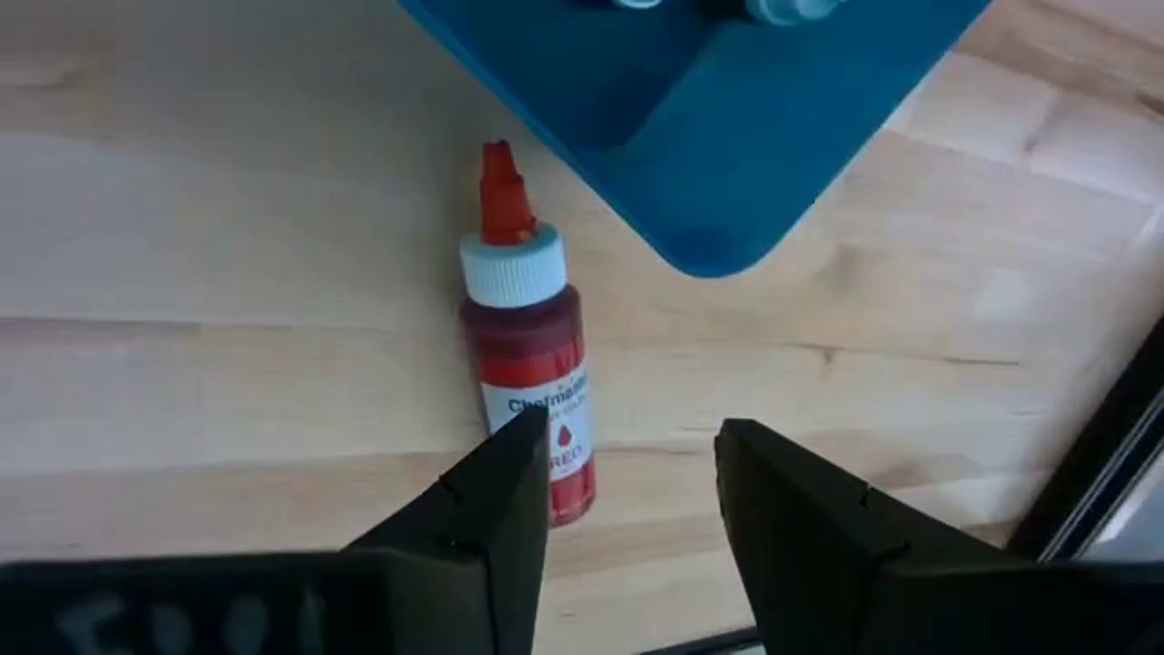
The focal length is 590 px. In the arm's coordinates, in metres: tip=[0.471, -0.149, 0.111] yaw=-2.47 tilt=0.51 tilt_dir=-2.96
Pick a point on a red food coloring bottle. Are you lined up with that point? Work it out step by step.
Red food coloring bottle: pixel (522, 306)
Where the gripper would land: (525, 294)
Error right in the image: about -0.001 m
Error up in the image: about -0.004 m
Image right, in the arm's axes = (cos(yaw), sin(yaw)) = (cos(-2.47), sin(-2.47)) = (-0.783, -0.622)
Image up, in the arm's axes = (-sin(yaw), cos(yaw)) = (0.622, -0.783)
Move = error right * image right + error up * image up = -0.001 * (-0.783, -0.622) + (-0.004) * (0.622, -0.783) = (-0.002, 0.004) m
Goal = tip + move = (0.471, -0.149) + (-0.002, 0.004) = (0.469, -0.145) m
Distance to move = sqrt((-0.002)^2 + 0.004^2) = 0.004 m
Lined up (within 0.02 m)? 0.004 < 0.02, so yes
